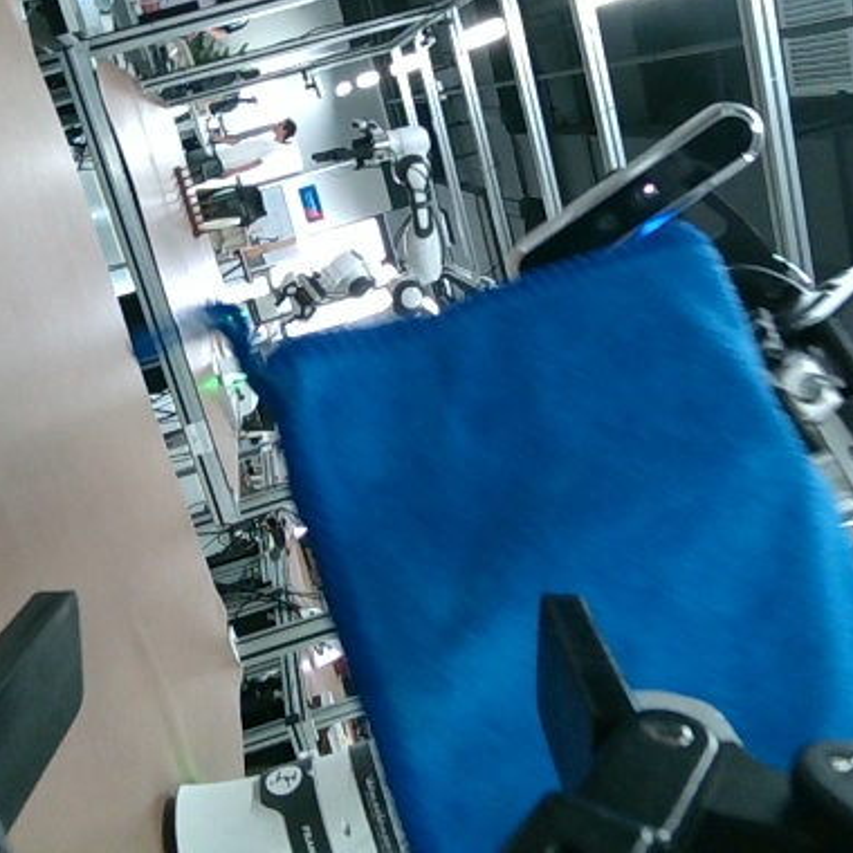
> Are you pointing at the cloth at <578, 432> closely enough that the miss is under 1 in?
no
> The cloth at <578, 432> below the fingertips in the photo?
no
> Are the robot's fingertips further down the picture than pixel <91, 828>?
no
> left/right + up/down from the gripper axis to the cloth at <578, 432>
right: 2.4 in; up: 1.3 in
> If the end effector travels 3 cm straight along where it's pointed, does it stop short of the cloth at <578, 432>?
yes
